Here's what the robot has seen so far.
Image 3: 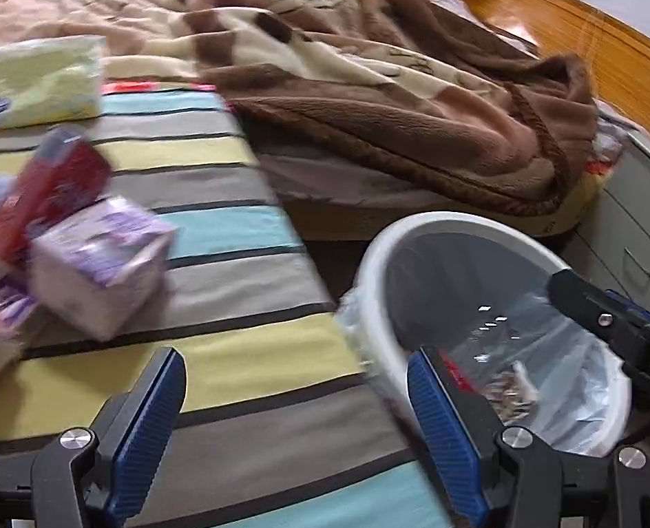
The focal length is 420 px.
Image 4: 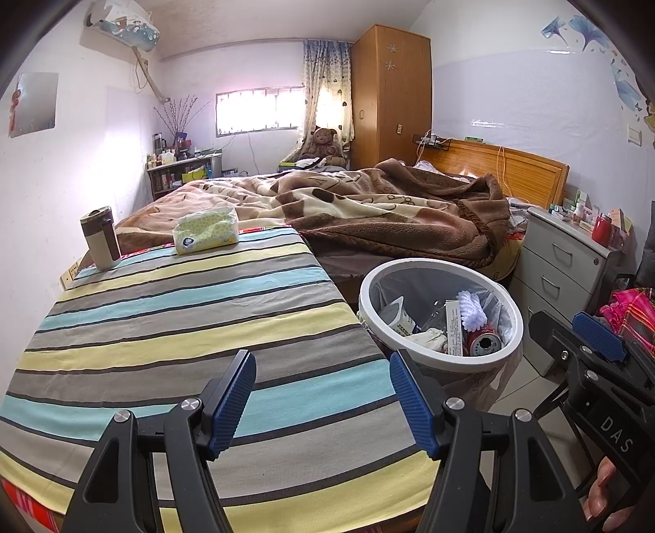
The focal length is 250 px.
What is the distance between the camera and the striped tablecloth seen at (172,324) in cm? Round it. 28 centimetres
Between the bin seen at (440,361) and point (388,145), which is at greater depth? point (388,145)
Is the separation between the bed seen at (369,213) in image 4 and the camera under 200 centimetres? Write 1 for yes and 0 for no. 1
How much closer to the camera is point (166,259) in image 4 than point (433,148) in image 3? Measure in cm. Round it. 18 centimetres
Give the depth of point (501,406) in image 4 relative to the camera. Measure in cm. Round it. 64 centimetres
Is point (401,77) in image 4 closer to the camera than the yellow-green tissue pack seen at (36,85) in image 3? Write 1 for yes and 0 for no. 0
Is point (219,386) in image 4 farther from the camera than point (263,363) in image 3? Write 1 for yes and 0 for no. 0
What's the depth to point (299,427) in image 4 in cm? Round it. 18 centimetres
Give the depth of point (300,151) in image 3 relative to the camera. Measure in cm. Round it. 55 centimetres
